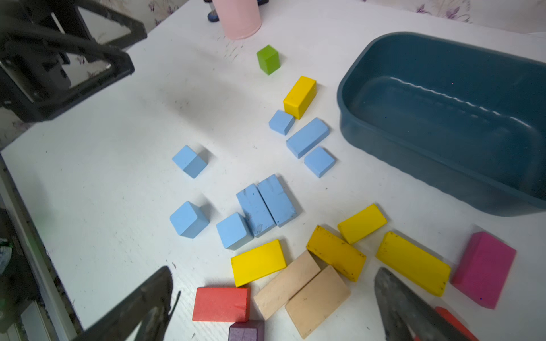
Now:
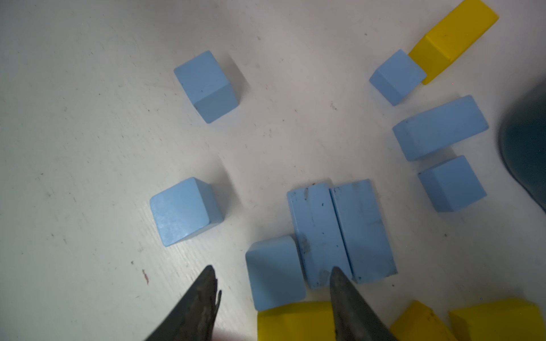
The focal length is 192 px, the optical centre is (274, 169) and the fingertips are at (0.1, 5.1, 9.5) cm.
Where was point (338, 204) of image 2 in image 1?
[261, 191]
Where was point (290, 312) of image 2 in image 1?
[245, 253]
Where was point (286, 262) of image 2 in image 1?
[235, 224]
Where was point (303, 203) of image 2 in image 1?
[244, 197]
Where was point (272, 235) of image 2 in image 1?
[229, 215]
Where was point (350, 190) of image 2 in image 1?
[265, 182]
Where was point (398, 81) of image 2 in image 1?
[279, 123]
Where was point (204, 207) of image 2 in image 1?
[194, 212]
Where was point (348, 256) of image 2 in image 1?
[270, 213]
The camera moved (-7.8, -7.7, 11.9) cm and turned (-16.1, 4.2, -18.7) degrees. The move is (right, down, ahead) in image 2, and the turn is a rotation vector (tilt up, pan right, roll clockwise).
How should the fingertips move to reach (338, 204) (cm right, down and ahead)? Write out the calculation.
In image 1: (261, 191)
Lens distortion: small
With the camera's turn undone = (261, 191) rotated by (16.1, -4.2, 18.7) degrees = (249, 130)
Parallax in x = 249 - 338 = -89 px
Pixels from centre = 249 - 274 = -25 px
Depth = (focal length · move right - pixels from centre · move ahead) / parallax = (192 · (-7.8) - (-25) · 11.9) / (-89) = (-1497.6 - (-297.5)) / (-89) = -1200.1 / (-89) = 13.5 cm
Right of the camera ≈ 4.5 cm
Down from the camera ≈ 2.3 cm
Offset = (right, down, depth) - fingertips = (4.5, 2.3, 13.5) - (0.1, 5.1, 9.5) = (4.4, -2.8, 4.0) cm
Would the fingertips close on that exact spot? no
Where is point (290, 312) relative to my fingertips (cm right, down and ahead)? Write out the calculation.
In image 1: (245, 253)
Lens distortion: small
With the camera's turn undone = (245, 253) rotated by (16.1, -4.2, 18.7) degrees = (217, 181)
Parallax in y = 181 - 312 = -131 px
Pixels from centre = 181 - 169 = 12 px
Depth = (focal length · move down - pixels from centre · move ahead) / parallax = (192 · (-7.7) - 12 · 11.9) / (-131) = (-1478.4 - 142.8) / (-131) = -1621.2 / (-131) = 12.4 cm
Right of the camera ≈ 1.0 cm
Down from the camera ≈ 8.6 cm
Offset = (right, down, depth) - fingertips = (1.0, 8.6, 12.4) - (0.1, 5.1, 9.5) = (0.9, 3.5, 2.9) cm
Would the fingertips close on that exact spot? no
